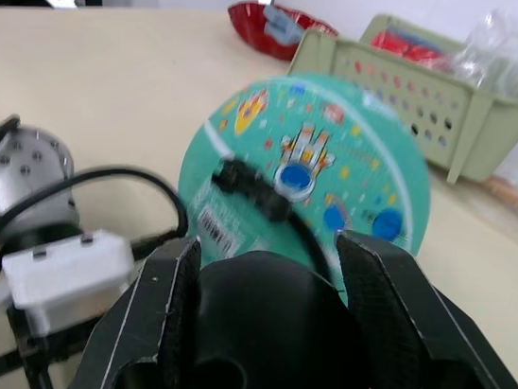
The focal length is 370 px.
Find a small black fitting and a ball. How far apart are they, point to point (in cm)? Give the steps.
Small black fitting: at (236, 177), depth ≈ 19.0 cm
Ball: at (307, 179), depth ≈ 19.6 cm
Gap in the image plane ≈ 3.8 cm
Depth gap = 19.6 - 19.0 = 0.6 cm
Distance = √(gap in the image plane² + depth gap²) = √(3.8² + 0.6²) = 3.8 cm
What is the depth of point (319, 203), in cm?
19.5
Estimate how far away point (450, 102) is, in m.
0.434
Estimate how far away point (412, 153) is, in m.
0.218
